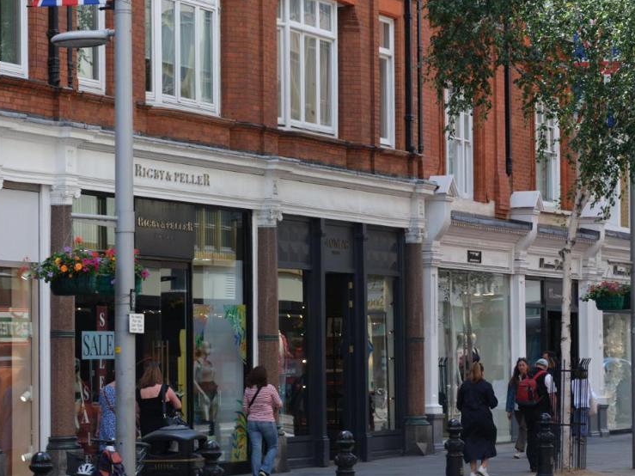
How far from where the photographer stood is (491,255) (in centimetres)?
3509

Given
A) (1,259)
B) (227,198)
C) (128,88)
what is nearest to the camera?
(128,88)

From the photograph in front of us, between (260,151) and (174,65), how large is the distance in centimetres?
226

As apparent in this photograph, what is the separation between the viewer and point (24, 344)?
2289cm

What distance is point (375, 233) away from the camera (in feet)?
102

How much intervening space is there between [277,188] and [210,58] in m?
2.28

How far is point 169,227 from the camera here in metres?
25.8

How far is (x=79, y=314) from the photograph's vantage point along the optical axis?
23.8 metres

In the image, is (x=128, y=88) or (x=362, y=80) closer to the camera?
(x=128, y=88)

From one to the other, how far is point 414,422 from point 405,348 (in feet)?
4.23

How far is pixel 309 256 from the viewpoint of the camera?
29.3 m

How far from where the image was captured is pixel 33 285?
22995 millimetres

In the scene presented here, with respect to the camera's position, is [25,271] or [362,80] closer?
[25,271]

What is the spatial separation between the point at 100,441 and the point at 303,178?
1045 cm

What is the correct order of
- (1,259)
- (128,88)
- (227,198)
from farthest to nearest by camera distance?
(227,198), (1,259), (128,88)

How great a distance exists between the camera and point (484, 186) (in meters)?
35.0

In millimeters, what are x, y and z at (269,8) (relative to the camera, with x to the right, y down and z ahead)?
(-736, -3512, 28110)

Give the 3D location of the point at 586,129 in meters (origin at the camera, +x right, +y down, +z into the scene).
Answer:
(3.88, -1.57, 26.37)

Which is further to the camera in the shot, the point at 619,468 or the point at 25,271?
the point at 619,468

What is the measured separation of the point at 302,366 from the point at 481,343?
680 centimetres

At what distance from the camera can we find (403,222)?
104 ft

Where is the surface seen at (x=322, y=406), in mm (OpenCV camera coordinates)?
(83, 2689, 29369)

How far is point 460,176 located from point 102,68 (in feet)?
37.4
